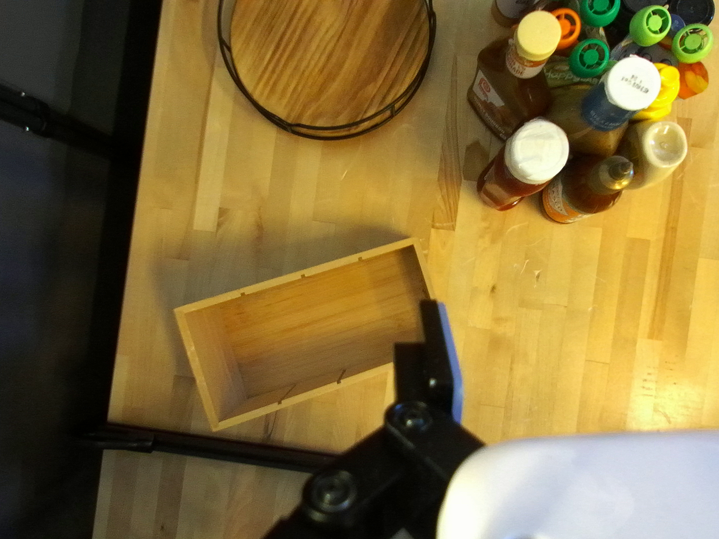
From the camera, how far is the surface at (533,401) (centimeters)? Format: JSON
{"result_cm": 60.2}
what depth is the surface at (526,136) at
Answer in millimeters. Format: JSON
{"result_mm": 462}
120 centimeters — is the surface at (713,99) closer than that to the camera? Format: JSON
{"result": true}
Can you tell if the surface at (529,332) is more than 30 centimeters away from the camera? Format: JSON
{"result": true}
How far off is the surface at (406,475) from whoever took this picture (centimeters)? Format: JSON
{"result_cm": 9.9}
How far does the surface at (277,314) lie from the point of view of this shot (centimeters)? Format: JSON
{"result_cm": 61.7}
